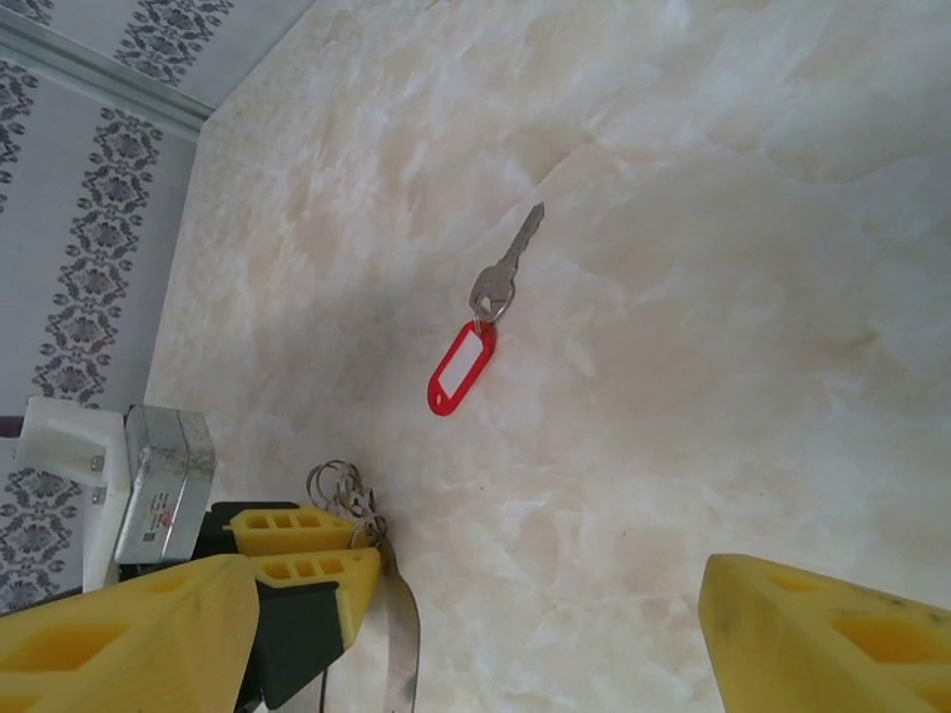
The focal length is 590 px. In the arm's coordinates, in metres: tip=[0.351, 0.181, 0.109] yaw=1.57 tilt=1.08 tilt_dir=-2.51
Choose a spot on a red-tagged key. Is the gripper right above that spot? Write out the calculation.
Red-tagged key: pixel (491, 290)
Where the gripper would land: (751, 576)
Offset right in the picture ≈ -0.094 m
Offset up in the picture ≈ 0.118 m
Picture right, in the arm's axes = (cos(yaw), sin(yaw)) = (cos(1.57), sin(1.57)) = (0.001, 1.000)
Picture up, in the arm's axes = (-sin(yaw), cos(yaw)) = (-1.000, 0.001)
Move = offset right · picture right + offset up · picture up = -0.094 · (0.001, 1.000) + 0.118 · (-1.000, 0.001) = (-0.118, -0.094) m
Goal = tip + move = (0.351, 0.181) + (-0.118, -0.094) = (0.233, 0.087) m
Distance to move = √((-0.118)² + (-0.094)²) = 0.151 m
Lined up (within 0.02 m)? 0.151 ≥ 0.02, so no
